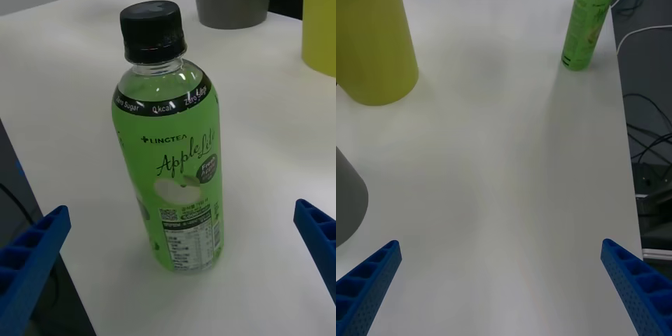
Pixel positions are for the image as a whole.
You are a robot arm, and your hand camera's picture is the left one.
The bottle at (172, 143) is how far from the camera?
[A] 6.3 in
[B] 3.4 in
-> A
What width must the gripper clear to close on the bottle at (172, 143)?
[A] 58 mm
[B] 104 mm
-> A
